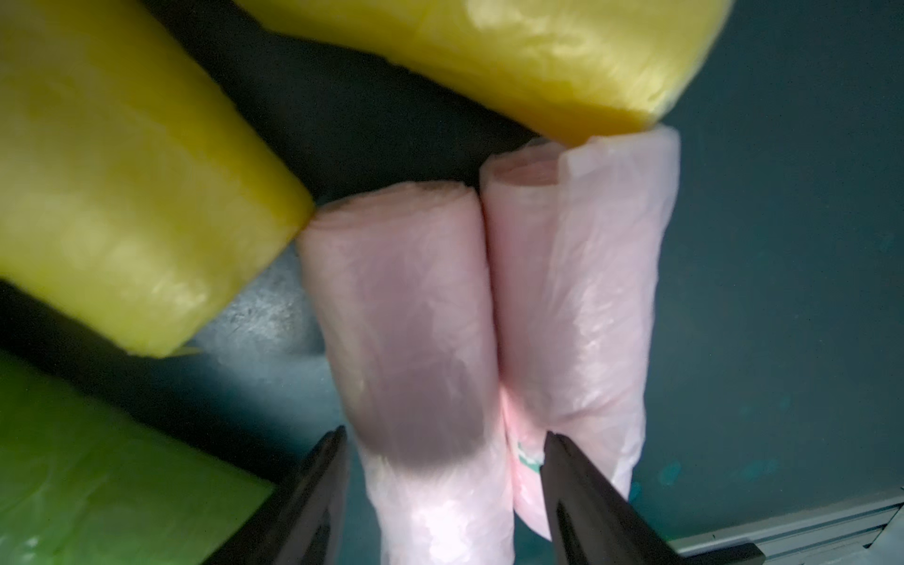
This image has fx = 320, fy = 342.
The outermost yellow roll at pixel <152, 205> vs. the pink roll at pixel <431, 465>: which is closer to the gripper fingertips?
pink roll
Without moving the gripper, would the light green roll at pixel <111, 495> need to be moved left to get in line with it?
no
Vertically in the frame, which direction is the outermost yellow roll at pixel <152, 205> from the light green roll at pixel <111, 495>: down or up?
up
